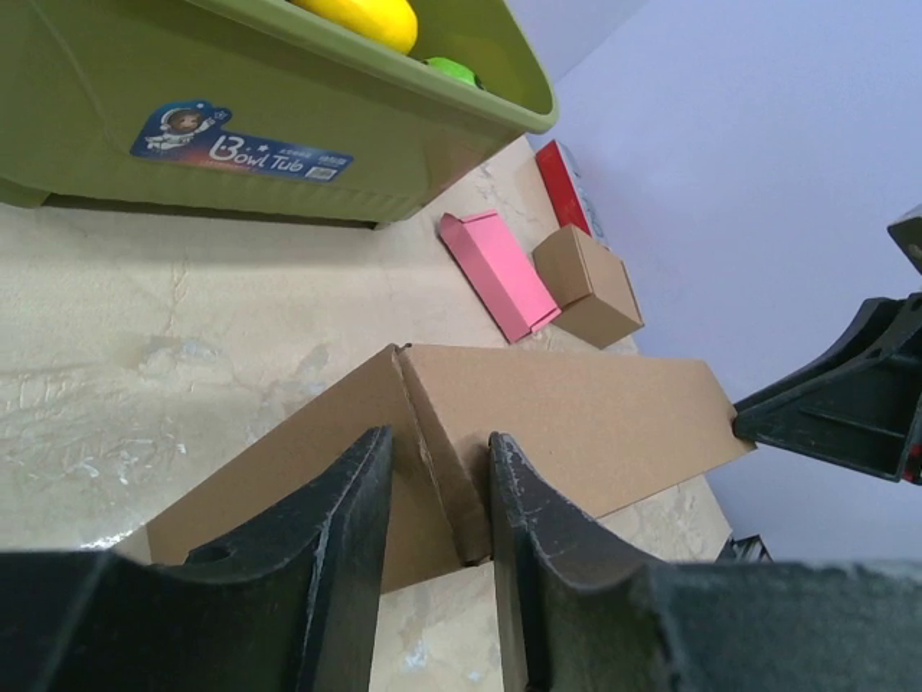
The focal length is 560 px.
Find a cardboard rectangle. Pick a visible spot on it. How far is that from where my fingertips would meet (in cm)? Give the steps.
Where the fingertips would meet: at (439, 443), depth ~ 14.8 cm
Cardboard rectangle: at (484, 248), depth ~ 53.8 cm
Ahead = object depth - fingertip depth = 53.8 - 14.8 = 39.0 cm
Right of the fingertips ~ 2.2 cm
Down from the fingertips ~ -12.2 cm
Straight-line distance = sqrt(ahead**2 + right**2 + down**2) = sqrt(39.0**2 + 2.2**2 + (-12.2)**2) = 40.9 cm
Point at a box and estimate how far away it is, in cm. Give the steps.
Location: (581, 273)
Edge pixels: (567, 226), (607, 345)
Apparent span = sqrt((607 - 567)**2 + (345 - 226)**2) = 126 px
Actual span ~ 15.0 cm
Distance = focal length * actual span / apparent span = 560 * 15.0 / 126 = 66.7 cm
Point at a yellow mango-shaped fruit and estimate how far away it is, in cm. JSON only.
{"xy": [385, 22], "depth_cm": 41.0}
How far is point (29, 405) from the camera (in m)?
0.238
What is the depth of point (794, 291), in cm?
71.5
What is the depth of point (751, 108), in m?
0.725
